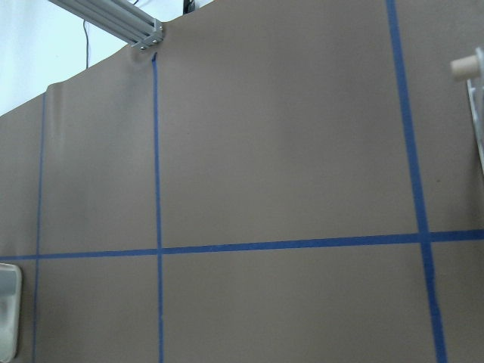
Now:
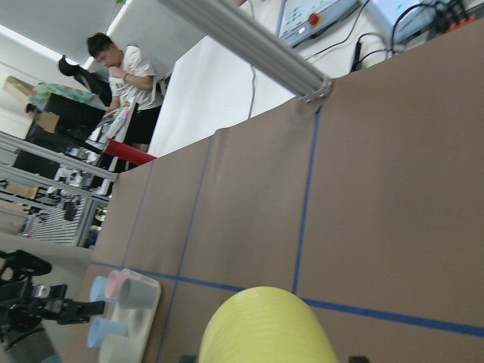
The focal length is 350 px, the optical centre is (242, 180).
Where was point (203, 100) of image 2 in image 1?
[29, 50]
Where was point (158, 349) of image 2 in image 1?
[32, 333]
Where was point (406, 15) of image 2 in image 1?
out of view
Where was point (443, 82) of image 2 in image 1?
[262, 25]
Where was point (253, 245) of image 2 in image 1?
[112, 206]
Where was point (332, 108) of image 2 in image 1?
[168, 54]
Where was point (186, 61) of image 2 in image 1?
out of view
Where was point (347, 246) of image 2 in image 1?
[199, 192]
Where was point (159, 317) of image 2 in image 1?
[26, 301]
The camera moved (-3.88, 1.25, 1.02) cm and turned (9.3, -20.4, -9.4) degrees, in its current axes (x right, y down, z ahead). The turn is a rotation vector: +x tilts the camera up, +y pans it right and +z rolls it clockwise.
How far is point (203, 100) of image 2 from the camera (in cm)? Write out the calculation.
In image 1: (29, 50)
Lens distortion: small
With the camera's turn undone = (29, 50) rotated by (-9.3, 20.4, 9.4) degrees = (195, 105)
Shift in x = 195 − 203 = -8 px, too small to triangulate
Depth by eye ≈ 139.7 cm
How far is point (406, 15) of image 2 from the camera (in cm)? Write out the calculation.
In image 1: out of view, so can't triangulate
Depth by eye ≈ 66.8 cm
